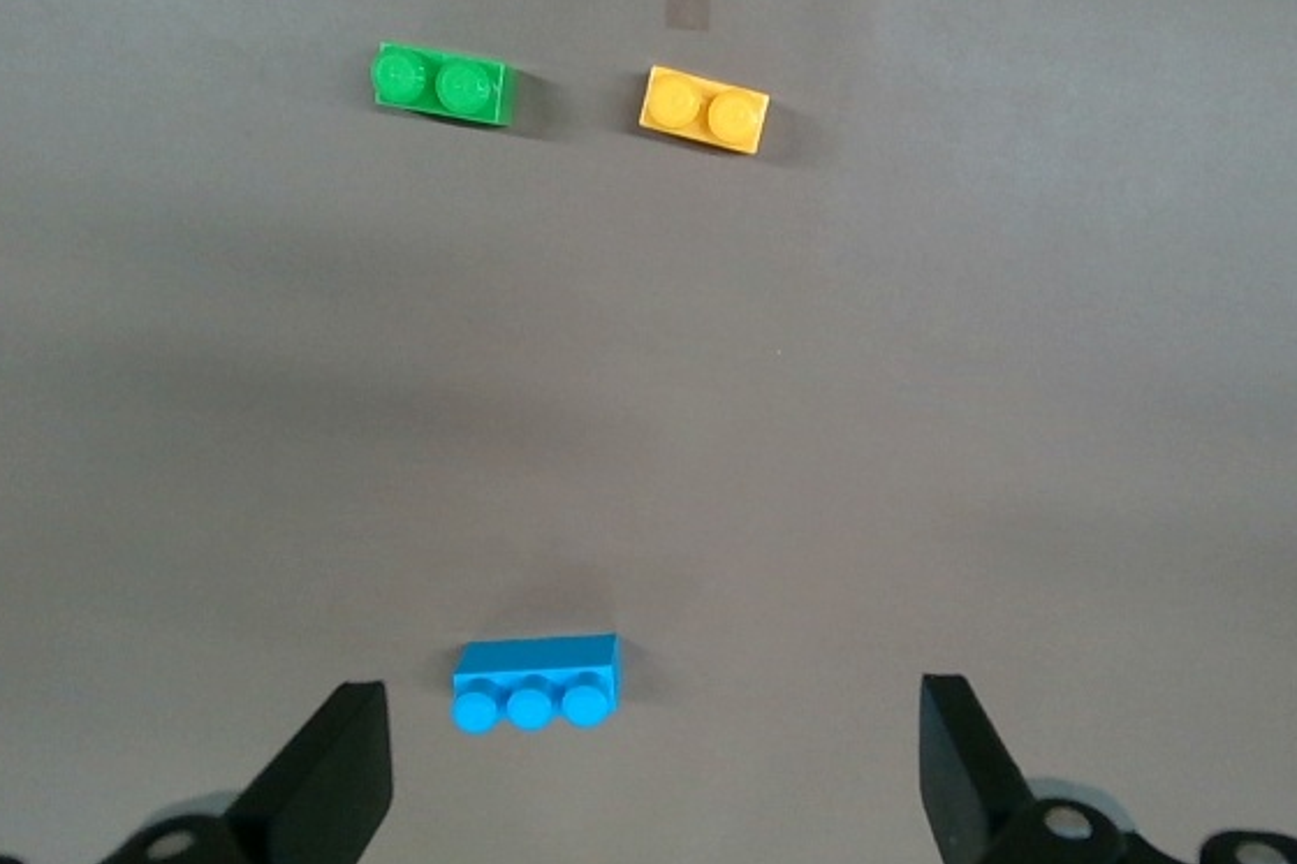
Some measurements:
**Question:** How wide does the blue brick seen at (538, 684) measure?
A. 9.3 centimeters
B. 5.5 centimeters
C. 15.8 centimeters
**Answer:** B. 5.5 centimeters

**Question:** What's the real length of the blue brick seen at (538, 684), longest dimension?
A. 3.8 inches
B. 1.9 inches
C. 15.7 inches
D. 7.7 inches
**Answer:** A. 3.8 inches

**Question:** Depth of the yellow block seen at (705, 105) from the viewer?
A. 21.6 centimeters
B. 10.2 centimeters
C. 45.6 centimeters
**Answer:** C. 45.6 centimeters

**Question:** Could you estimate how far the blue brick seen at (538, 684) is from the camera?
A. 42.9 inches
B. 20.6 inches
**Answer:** B. 20.6 inches

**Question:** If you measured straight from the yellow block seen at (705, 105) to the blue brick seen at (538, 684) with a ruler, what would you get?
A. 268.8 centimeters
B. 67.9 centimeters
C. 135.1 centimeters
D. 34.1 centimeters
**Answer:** D. 34.1 centimeters

